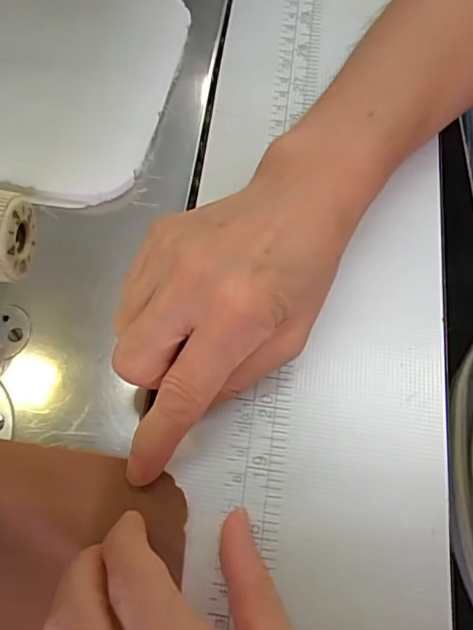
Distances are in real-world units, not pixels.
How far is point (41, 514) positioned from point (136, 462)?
0.044 metres

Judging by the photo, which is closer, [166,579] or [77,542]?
[166,579]

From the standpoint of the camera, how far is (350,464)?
0.225 m

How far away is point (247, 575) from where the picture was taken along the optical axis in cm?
18.5

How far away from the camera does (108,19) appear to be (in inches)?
11.28

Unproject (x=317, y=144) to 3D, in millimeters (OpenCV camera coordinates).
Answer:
(34, -72, 227)

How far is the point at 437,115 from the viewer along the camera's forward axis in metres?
0.257

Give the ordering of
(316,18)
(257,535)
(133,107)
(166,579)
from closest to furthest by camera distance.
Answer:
(166,579)
(257,535)
(133,107)
(316,18)

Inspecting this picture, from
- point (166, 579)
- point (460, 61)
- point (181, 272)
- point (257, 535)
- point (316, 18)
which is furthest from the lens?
point (316, 18)

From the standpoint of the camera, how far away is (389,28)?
0.834ft

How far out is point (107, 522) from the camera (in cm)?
20.5

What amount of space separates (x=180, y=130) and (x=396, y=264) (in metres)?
0.132

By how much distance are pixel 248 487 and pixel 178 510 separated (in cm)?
2.9

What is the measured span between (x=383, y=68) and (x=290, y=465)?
178 millimetres

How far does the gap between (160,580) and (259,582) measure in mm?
40

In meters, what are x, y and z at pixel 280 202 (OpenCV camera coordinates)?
(0.017, -0.044, 0.212)

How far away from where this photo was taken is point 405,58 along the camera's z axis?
245mm

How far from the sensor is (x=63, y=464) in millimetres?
214

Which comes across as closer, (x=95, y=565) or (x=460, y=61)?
(x=95, y=565)

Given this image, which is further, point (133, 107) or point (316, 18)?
point (316, 18)

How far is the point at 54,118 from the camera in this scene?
0.273 m

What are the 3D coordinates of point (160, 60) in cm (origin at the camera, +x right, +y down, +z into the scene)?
(-4.1, -13.7, 28.6)

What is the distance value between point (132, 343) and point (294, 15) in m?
0.230
